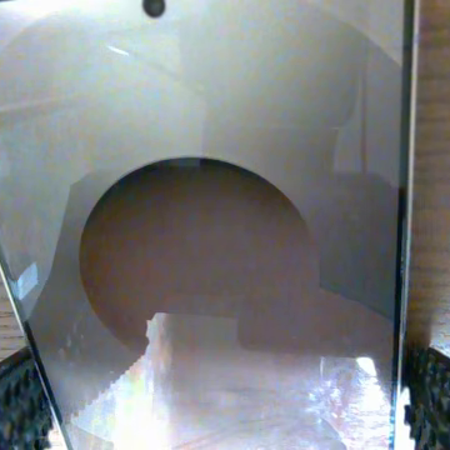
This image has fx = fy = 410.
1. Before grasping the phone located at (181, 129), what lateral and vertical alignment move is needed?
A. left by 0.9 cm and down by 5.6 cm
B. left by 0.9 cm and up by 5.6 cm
B.
